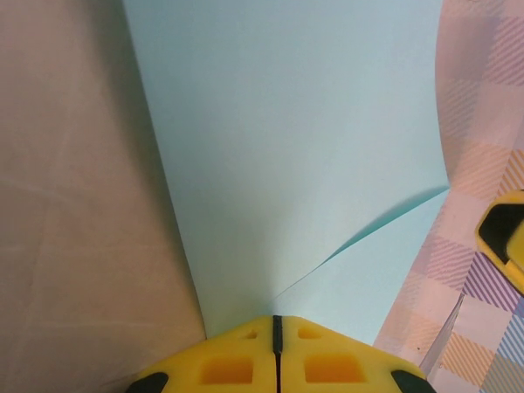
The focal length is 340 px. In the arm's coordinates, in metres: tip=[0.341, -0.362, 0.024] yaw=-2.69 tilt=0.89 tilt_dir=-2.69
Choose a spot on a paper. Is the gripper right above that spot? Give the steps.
Paper: at (292, 100)
Going straight down, the gripper lands at: (266, 327)
Offset right in the image ~ 0.008 m
Offset up in the image ~ 0.060 m
Image right, in the arm's axes = (cos(yaw), sin(yaw)) = (cos(-2.69), sin(-2.69)) = (-0.900, -0.436)
Image up, in the arm's axes = (-sin(yaw), cos(yaw)) = (0.436, -0.900)
Move = offset right * image right + offset up * image up = 0.008 * (-0.900, -0.436) + 0.060 * (0.436, -0.900) = (0.019, -0.057) m
Goal = tip + move = (0.341, -0.362) + (0.019, -0.057) = (0.360, -0.419) m
Distance to move = sqrt(0.019**2 + (-0.057)**2) = 0.060 m
Lined up (within 0.02 m)? 0.060 >= 0.02, so no
